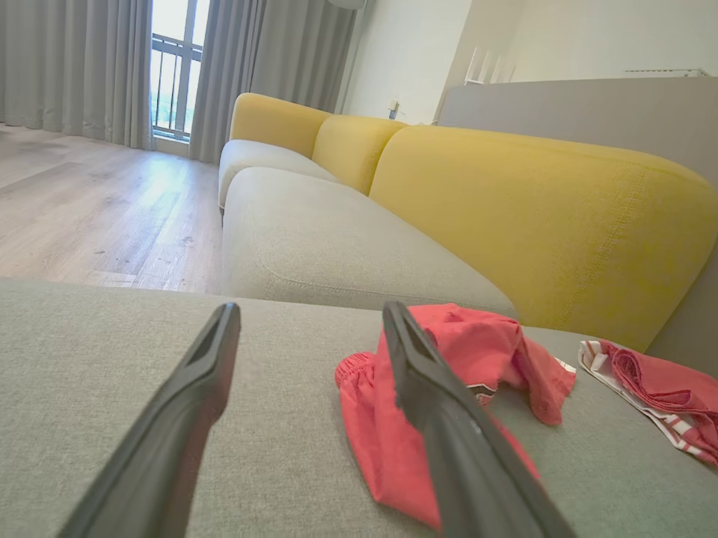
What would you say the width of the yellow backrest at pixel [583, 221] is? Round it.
41 cm
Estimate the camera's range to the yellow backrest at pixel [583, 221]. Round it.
69 cm
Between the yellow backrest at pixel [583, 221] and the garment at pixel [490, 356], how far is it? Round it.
63 cm
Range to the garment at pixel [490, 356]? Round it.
23 cm
